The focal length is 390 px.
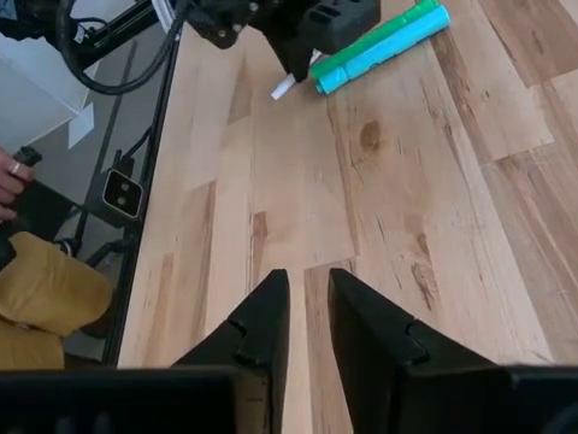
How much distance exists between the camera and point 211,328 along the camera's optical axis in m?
0.305

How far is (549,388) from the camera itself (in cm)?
3.6

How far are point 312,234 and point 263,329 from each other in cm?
23.2

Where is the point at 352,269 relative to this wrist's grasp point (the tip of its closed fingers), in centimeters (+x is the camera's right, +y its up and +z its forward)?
(3.7, -1.7, 16.2)

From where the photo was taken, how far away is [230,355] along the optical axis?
61 mm

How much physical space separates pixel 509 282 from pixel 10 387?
0.785 feet

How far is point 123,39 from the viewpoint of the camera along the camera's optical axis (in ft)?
2.380

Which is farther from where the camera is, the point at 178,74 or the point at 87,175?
the point at 87,175

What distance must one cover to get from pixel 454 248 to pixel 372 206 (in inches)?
2.58

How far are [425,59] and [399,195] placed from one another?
0.132 metres

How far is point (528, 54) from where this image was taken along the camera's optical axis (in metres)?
0.286

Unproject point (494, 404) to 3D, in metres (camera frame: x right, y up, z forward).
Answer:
(0.020, -0.018, 0.039)

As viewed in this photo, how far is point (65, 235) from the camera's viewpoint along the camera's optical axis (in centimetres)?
216.6

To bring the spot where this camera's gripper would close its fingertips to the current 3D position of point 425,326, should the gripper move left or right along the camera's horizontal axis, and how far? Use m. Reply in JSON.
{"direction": "right", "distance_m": 0.019}

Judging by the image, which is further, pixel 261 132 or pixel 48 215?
pixel 48 215

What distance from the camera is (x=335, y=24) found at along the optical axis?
302 millimetres

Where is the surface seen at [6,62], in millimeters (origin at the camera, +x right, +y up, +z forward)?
(-1922, 1052, 2557)

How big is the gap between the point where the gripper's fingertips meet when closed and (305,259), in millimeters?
184

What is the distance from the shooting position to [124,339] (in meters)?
0.346

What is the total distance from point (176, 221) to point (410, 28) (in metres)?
0.277

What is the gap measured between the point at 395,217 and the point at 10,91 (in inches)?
131.68

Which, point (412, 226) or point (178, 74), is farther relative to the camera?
point (178, 74)

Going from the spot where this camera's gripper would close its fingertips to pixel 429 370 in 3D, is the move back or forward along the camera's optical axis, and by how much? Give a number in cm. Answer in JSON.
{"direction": "back", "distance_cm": 5.3}

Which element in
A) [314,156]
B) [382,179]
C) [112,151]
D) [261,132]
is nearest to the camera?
[382,179]

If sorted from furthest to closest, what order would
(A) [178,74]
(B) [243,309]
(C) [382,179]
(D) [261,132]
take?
(A) [178,74] > (D) [261,132] > (C) [382,179] > (B) [243,309]

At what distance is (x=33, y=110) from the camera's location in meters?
2.878

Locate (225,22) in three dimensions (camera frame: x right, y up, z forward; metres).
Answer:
(-0.050, 0.153, 0.305)
